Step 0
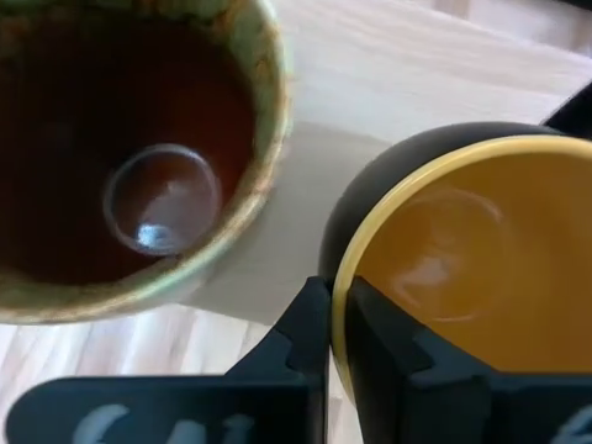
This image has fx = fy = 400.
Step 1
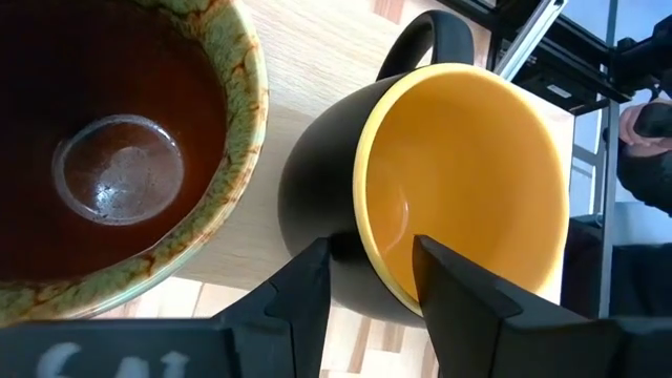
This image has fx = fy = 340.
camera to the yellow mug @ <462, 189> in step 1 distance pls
167 mm
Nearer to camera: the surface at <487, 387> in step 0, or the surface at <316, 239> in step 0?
the surface at <487, 387> in step 0
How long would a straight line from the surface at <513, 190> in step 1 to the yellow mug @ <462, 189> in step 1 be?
25 mm
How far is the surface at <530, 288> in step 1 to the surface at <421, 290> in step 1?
54 mm
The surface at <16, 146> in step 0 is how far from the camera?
128 mm
